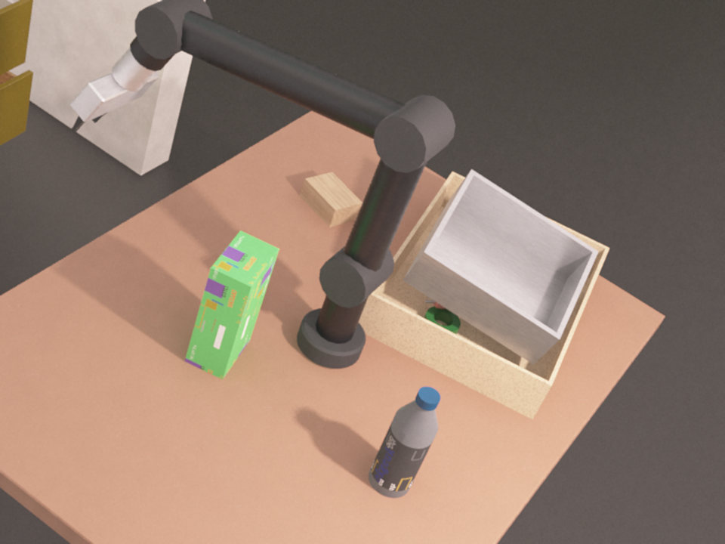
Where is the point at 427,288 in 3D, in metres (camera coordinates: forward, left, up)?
(1.841, -0.099, -0.025)

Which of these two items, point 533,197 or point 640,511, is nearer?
point 640,511

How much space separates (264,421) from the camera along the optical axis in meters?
1.664

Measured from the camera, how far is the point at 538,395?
5.881 ft

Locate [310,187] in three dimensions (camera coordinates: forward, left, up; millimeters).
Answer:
(2040, 88, 142)

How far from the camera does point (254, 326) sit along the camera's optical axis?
1.752 meters

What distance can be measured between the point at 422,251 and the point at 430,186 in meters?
0.405

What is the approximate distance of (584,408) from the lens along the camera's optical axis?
1.874 meters

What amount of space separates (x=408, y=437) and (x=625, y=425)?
1533mm

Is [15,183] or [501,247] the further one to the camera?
[15,183]

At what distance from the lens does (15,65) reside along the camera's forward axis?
248.0cm

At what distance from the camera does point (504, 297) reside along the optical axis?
1.904 metres

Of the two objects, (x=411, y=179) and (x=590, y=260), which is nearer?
(x=411, y=179)

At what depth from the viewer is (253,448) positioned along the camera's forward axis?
162.3 centimetres

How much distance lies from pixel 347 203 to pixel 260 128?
58.41 inches

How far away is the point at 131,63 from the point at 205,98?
1750 mm

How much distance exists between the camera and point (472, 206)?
76.86 inches
